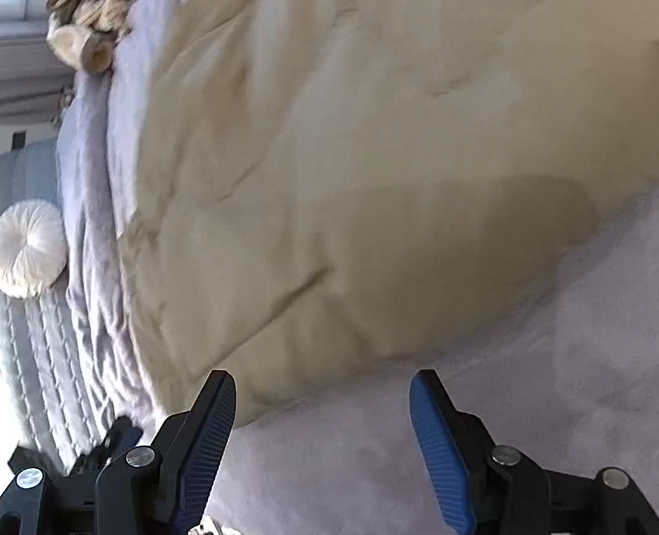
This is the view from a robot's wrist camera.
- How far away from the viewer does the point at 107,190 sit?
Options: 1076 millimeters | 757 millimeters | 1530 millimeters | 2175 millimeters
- 757 millimeters
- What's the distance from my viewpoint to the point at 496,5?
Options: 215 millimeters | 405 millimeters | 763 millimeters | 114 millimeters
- 114 millimeters
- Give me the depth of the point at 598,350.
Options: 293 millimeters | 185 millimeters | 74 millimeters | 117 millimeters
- 117 millimeters
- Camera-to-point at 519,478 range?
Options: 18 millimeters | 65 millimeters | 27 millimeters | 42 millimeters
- 65 millimeters
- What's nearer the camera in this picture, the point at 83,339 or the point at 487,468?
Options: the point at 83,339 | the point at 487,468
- the point at 487,468
